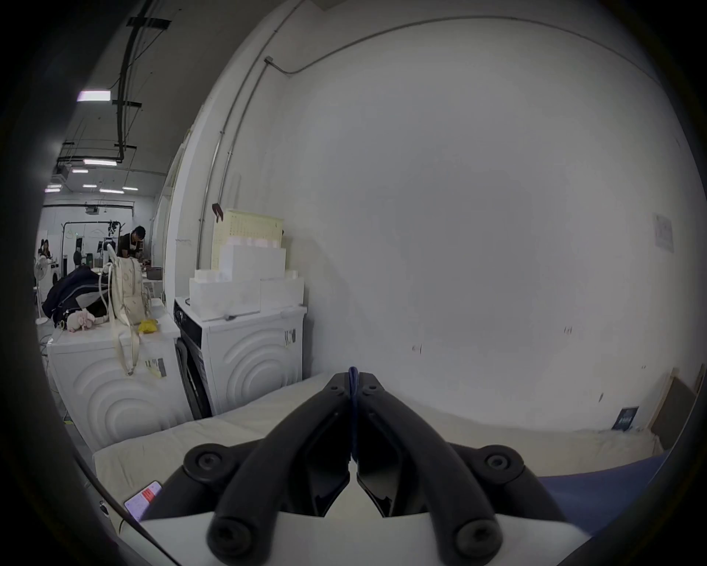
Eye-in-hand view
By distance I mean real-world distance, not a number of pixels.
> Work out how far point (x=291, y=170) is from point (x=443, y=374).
1579 millimetres
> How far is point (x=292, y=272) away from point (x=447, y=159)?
957 millimetres
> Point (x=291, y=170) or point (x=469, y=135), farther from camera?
Point (x=291, y=170)
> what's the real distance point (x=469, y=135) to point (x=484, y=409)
1224 millimetres
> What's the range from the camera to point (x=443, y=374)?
807 millimetres
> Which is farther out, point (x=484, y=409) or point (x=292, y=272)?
Point (x=292, y=272)
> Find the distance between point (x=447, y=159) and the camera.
770 millimetres
